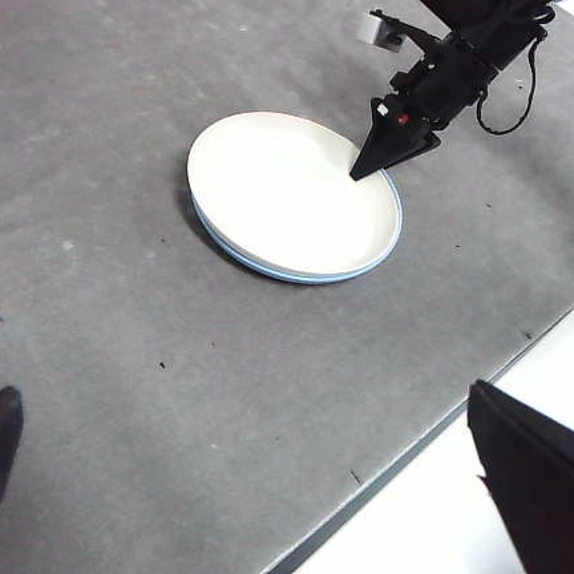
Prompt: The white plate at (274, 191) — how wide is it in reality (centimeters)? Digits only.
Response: 19.9

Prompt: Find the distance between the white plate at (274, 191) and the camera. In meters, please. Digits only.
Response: 0.571

